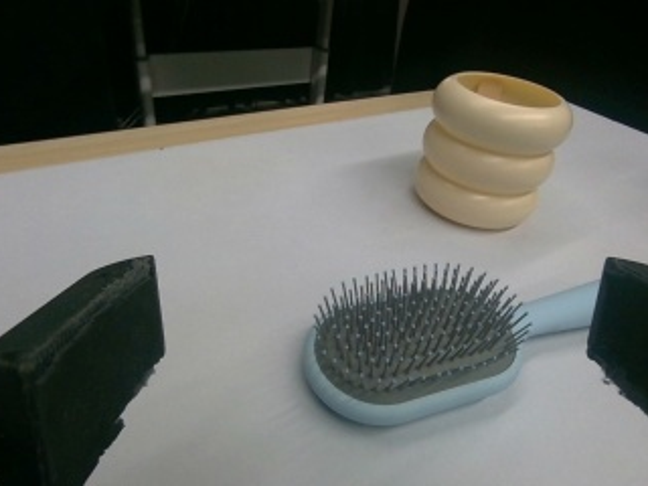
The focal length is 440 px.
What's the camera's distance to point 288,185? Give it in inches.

14.6in or so.

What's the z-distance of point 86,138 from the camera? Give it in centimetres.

About 44.3cm.

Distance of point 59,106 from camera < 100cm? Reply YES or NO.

NO

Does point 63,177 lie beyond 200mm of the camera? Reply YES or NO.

YES

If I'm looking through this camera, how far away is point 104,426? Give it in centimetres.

Its depth is about 6.9cm.

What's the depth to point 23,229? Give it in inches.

Close to 11.4in.

